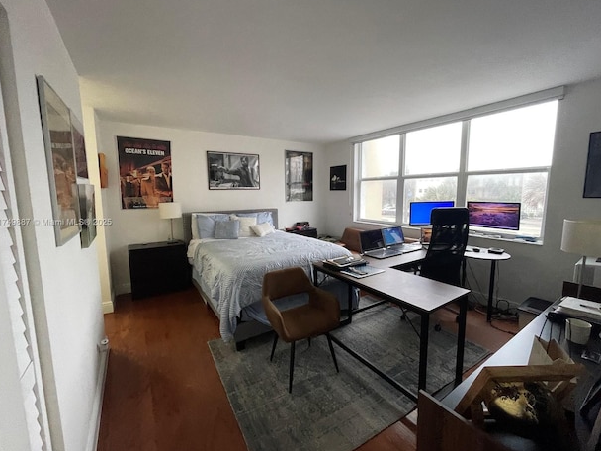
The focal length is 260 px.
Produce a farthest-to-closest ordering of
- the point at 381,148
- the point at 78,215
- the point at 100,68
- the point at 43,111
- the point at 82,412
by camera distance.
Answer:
the point at 381,148 → the point at 100,68 → the point at 78,215 → the point at 82,412 → the point at 43,111

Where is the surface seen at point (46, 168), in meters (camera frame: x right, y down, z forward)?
(-1.08, -0.24, 1.10)

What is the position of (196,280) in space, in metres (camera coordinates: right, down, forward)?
(-1.46, 0.77, 3.65)

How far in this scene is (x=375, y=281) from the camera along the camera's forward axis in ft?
6.30

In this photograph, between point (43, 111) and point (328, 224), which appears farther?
point (328, 224)

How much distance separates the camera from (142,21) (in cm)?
154

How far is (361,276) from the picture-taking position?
2018mm

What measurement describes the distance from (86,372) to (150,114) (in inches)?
115

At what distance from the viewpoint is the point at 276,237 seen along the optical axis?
390cm

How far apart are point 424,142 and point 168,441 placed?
4.42m

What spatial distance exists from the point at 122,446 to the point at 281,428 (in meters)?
0.91

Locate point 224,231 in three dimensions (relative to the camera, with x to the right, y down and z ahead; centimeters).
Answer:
(-113, 9, 387)

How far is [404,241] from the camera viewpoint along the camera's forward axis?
3.40 m

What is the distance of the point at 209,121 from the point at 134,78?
1345 millimetres

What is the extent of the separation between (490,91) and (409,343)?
2.68 meters

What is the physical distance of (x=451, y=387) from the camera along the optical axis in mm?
1891

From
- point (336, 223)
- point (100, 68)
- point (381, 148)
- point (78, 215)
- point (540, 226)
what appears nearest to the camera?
point (78, 215)

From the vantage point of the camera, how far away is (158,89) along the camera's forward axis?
2.51m

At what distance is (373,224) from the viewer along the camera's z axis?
4728 mm

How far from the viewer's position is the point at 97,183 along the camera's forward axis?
9.76 ft

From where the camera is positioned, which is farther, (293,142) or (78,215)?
(293,142)

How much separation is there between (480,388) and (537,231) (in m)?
3.17

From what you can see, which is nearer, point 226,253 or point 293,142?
point 226,253
